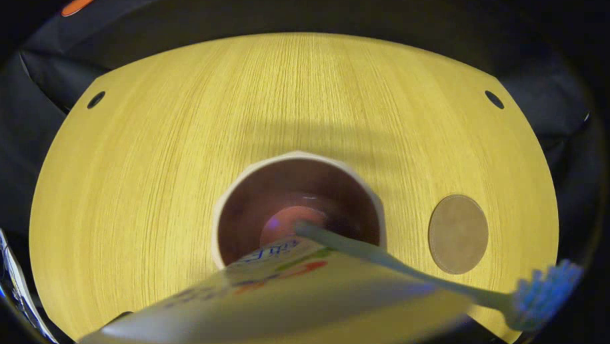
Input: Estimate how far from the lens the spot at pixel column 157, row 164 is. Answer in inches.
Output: 8.1 inches
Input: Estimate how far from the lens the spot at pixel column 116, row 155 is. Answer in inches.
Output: 8.4 inches
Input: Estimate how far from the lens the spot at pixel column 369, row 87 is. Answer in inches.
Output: 10.3 inches
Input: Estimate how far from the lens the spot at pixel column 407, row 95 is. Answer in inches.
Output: 10.2 inches
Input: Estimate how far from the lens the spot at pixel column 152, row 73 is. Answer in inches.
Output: 11.6 inches
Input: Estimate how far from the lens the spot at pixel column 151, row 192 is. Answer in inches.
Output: 7.5 inches
